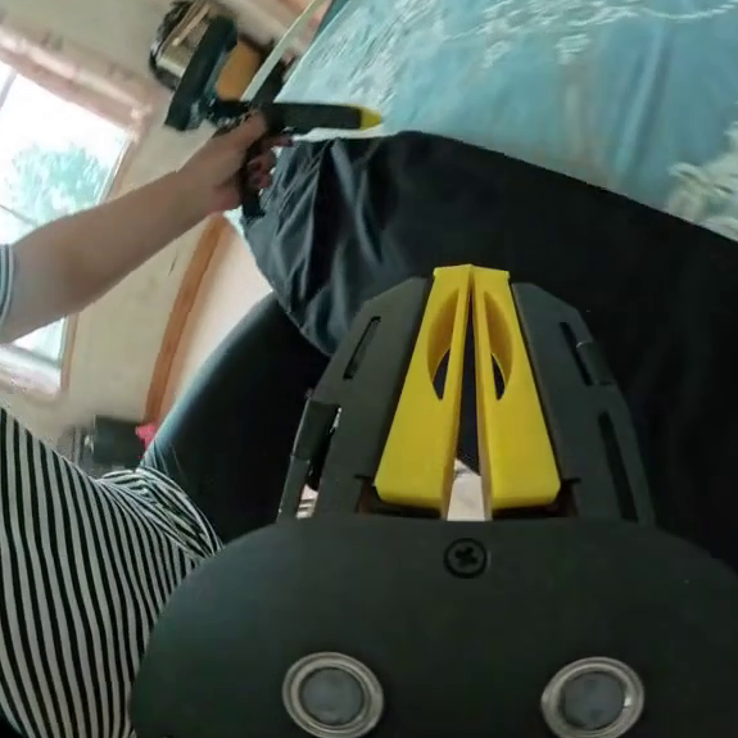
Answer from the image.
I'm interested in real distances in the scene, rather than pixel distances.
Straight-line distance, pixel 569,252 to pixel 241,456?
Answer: 0.469 m
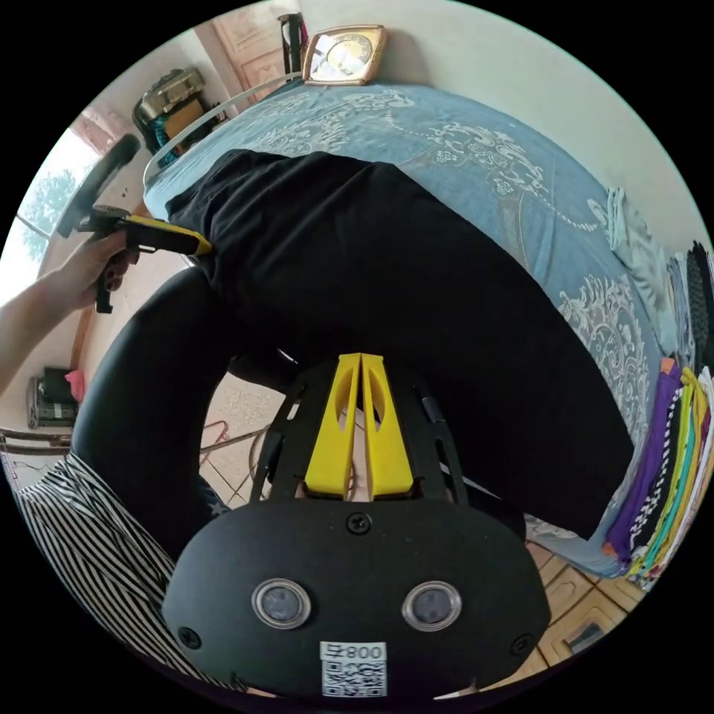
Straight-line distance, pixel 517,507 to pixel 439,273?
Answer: 0.336 m
